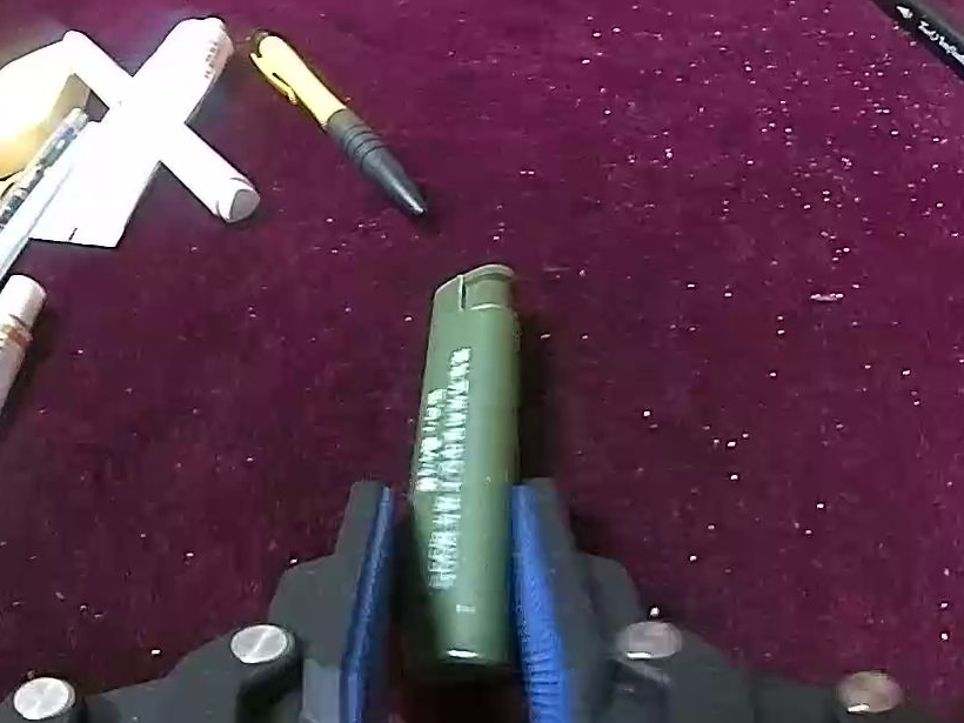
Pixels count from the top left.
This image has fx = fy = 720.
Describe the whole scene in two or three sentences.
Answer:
A dark gripper with blue inner pads is at the bottom of the view, with a green lighter between its jaws. The surface is a dark red, velvety cloth dotted with light specks. A yellow and black pen lies beyond the lighter, white marker-like items and other things are grouped at the left, and part of a black item shows in the top right corner.
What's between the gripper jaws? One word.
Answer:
Lighter
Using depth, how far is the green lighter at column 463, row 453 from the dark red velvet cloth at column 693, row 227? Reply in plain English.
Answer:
About 0.086 meters apart.
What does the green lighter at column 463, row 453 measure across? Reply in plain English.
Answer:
The green lighter at column 463, row 453: about 0.019 meters.
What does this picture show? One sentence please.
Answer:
A two-jaw gripper is positioned around a green lighter on a dark red cloth, with a yellow and black pen and some other stationery-like items scattered nearby.
